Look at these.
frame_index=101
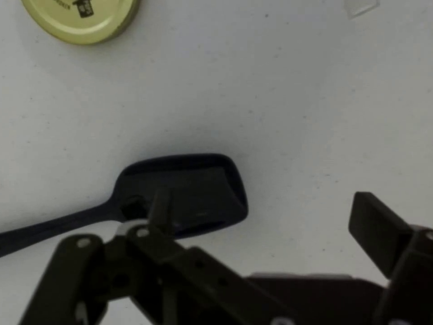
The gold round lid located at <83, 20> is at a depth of 0.185 meters.
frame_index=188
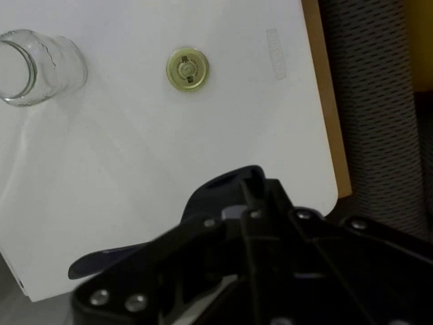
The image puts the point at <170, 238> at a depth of 0.110 meters.
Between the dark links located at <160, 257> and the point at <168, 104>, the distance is 0.461 meters.
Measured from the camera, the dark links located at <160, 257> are 0.099 meters away.
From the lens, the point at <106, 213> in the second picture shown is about 0.584 meters away.
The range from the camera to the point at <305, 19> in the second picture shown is 0.533 meters.
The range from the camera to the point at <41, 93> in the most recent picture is 0.379 meters.
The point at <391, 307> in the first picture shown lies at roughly 0.075 meters from the camera.
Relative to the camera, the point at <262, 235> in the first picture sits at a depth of 0.238 meters.
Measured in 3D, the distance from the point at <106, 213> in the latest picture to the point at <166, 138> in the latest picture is 0.175 meters.
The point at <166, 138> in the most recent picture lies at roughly 0.555 meters from the camera.
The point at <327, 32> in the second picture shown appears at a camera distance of 0.606 meters.
